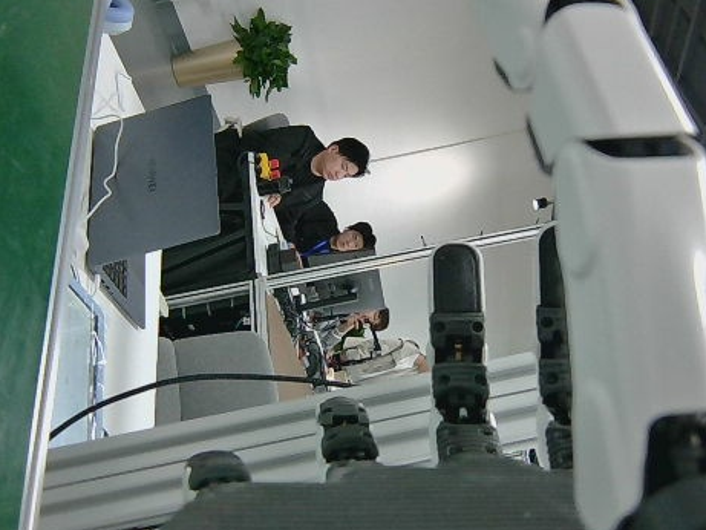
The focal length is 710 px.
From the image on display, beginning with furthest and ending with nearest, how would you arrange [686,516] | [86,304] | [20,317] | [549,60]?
[86,304] → [20,317] → [549,60] → [686,516]

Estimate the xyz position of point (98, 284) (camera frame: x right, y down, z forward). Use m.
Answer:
(-0.418, 0.032, 1.196)

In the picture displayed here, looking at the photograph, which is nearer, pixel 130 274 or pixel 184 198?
pixel 184 198

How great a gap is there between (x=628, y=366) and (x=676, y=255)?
0.053 feet

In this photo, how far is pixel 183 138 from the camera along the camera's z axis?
127.7 cm

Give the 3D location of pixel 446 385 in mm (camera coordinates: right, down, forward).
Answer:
(29, 38, 220)

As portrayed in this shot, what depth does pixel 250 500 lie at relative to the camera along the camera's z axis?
114mm

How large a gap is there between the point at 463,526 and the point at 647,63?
74mm

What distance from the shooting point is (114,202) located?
1221mm

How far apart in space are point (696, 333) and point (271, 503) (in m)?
0.07

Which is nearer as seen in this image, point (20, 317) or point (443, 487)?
point (443, 487)

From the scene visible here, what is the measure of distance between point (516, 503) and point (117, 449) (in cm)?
44.3

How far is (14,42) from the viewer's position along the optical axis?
43.8 centimetres

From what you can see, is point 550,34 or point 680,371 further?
point 550,34

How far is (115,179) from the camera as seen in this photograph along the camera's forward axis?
49.32 inches

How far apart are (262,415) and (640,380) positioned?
43.3 cm

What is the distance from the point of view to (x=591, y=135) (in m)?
0.10

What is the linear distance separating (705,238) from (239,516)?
7.8 centimetres

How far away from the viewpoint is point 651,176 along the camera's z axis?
94mm

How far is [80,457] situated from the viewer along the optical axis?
504mm

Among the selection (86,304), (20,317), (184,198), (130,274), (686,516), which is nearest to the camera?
(686,516)

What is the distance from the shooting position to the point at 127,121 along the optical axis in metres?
1.34

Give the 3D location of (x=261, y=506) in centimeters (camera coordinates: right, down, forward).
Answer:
(-1.4, 3.8, 11.1)
